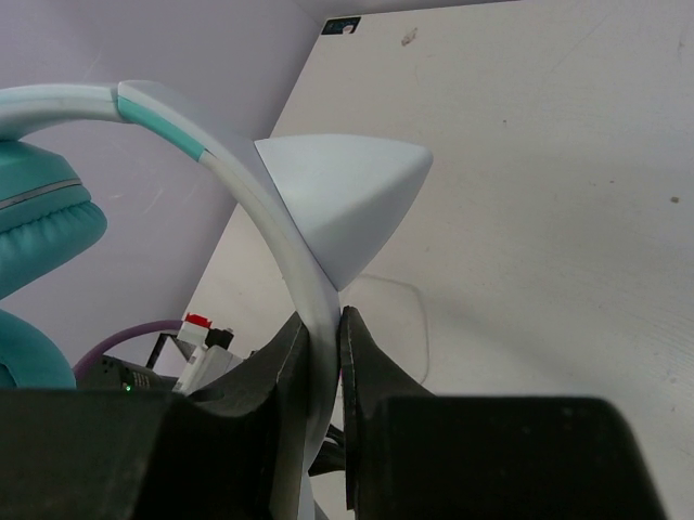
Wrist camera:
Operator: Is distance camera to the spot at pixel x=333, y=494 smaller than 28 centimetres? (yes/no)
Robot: No.
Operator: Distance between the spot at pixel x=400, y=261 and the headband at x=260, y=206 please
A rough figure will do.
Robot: 47 centimetres.
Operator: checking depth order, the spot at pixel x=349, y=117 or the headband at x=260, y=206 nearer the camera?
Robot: The headband at x=260, y=206.
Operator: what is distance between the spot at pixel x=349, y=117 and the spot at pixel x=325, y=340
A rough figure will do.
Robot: 66 centimetres.
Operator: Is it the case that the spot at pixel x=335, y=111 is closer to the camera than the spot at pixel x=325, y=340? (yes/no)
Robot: No.
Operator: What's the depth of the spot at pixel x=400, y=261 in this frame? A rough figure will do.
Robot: 56 centimetres.
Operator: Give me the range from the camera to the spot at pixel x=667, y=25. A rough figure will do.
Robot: 42 centimetres.
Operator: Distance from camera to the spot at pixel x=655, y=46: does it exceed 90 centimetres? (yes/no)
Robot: No.
